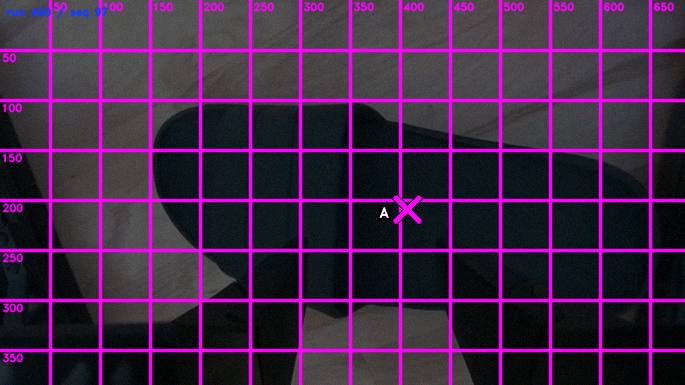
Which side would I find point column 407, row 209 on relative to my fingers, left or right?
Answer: right
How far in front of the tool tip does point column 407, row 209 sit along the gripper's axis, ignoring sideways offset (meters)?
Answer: 0.07
